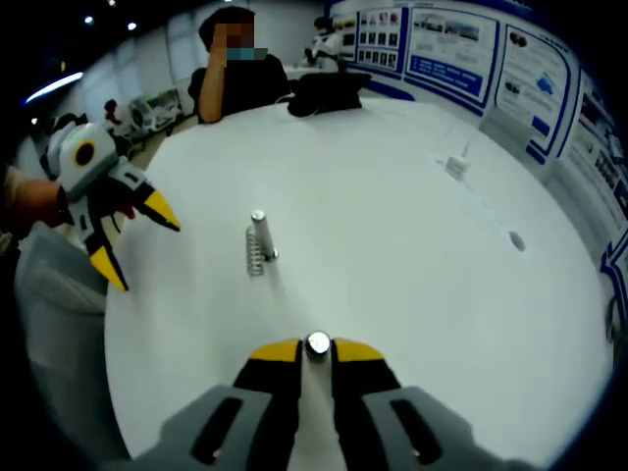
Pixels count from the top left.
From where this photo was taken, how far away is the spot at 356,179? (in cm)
The depth is 28.0 cm.
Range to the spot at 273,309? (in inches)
Looks like 6.6 in.
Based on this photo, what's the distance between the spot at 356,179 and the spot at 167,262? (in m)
It's about 0.270 m.
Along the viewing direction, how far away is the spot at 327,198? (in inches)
9.9 in from the camera.
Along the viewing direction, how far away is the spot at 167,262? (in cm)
The depth is 19.2 cm.
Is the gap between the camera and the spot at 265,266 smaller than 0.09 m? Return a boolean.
False
